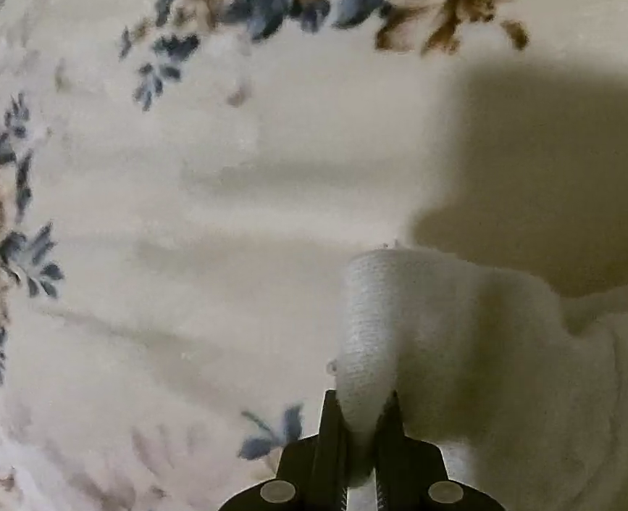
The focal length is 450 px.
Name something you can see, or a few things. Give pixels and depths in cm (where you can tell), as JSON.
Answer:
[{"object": "floral fleece blanket", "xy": [291, 145], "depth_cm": 22.0}, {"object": "white knit", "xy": [508, 348]}]

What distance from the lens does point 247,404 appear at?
0.717 feet

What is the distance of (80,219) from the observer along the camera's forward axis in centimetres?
28.3

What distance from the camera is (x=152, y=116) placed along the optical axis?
262mm

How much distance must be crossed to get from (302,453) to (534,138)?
0.519 ft

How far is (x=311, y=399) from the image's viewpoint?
20.5 centimetres

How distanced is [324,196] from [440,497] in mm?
158

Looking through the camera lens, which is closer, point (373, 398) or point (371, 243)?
point (373, 398)

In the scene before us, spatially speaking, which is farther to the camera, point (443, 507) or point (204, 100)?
point (204, 100)

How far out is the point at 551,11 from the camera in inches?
6.67

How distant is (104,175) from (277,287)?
155mm

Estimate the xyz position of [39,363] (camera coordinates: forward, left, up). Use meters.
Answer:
(0.293, 0.217, -0.079)

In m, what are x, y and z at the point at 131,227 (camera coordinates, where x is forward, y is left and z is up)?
(0.261, 0.113, 0.019)

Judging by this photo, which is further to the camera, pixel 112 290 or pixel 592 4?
pixel 112 290

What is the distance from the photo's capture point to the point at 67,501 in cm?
27.6

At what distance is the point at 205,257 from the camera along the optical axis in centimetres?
23.6

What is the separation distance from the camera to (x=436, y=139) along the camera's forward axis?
0.190 m
